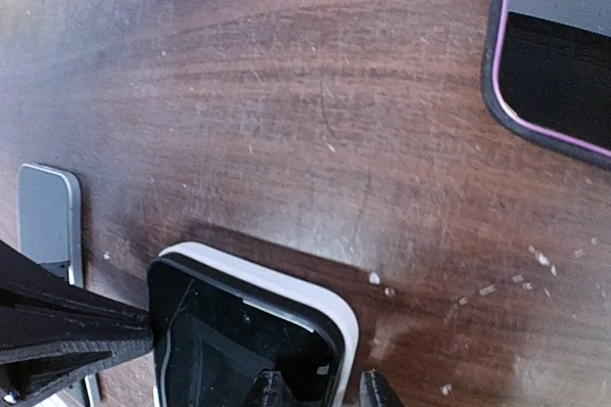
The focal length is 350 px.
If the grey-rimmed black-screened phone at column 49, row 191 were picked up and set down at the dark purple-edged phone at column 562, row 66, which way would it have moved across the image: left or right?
right
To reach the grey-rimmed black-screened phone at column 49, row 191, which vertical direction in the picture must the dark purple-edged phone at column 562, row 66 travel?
down
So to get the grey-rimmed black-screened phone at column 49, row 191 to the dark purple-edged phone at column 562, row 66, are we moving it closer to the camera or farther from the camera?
closer
